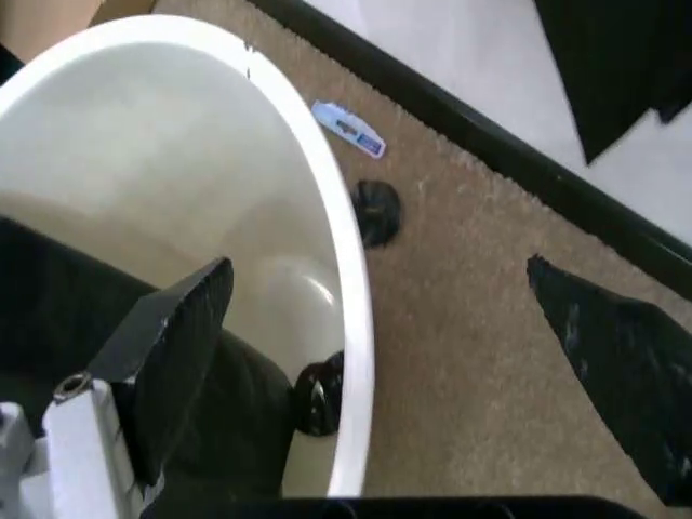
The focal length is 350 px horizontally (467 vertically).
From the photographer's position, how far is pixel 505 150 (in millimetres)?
366

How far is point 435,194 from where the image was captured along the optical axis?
0.411 m

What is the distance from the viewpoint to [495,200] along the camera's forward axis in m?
0.395

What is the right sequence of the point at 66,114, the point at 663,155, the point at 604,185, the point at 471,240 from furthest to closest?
the point at 471,240 > the point at 604,185 > the point at 663,155 > the point at 66,114

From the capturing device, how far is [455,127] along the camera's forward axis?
39.4 centimetres

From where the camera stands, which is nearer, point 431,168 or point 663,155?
point 663,155

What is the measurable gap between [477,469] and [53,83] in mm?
407

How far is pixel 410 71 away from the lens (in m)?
0.391

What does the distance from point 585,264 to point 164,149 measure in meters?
0.400

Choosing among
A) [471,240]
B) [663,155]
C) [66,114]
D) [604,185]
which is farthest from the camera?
[471,240]

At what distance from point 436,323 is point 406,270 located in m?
0.055

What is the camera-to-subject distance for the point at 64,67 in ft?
0.592

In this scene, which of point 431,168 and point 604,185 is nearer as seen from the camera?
point 604,185

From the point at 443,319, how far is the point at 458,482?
125 millimetres

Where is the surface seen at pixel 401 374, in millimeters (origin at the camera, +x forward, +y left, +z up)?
(385, -66, -91)

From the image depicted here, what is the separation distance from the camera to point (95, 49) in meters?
0.176

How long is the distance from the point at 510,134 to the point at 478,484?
0.877ft

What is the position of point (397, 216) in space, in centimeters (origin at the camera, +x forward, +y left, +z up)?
(41.0, -6.5, 4.0)

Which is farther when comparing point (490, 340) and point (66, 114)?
point (490, 340)

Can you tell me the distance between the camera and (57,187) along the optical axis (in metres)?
0.211

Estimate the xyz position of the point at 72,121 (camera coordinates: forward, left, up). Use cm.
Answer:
(19.8, 15.1, 6.0)

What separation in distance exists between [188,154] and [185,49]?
0.071 metres

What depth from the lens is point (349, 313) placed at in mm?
123
